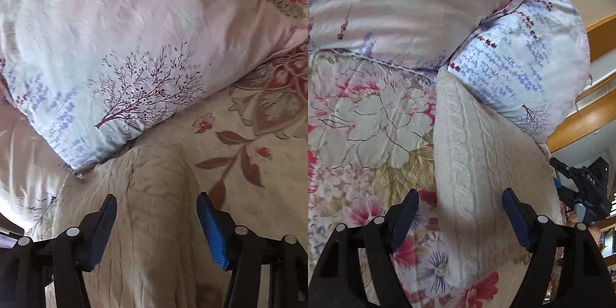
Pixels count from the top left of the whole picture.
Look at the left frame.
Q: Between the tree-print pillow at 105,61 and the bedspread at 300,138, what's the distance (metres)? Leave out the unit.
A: 0.192
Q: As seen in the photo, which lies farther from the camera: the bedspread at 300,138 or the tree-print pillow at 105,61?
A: tree-print pillow
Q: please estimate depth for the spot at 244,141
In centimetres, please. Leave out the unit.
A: 14.4
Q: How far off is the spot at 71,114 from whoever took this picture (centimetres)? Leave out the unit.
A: 20.7
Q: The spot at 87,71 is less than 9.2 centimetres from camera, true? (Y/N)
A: N
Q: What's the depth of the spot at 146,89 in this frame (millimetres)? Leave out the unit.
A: 168
